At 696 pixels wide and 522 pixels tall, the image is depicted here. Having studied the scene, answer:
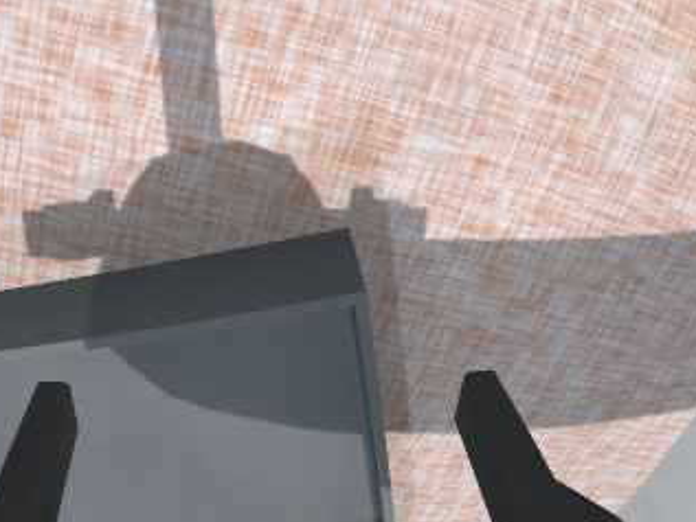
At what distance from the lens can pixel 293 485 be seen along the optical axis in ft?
0.957

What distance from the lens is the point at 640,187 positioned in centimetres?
24.2

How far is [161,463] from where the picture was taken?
10.88 inches

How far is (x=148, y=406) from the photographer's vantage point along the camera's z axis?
259 millimetres
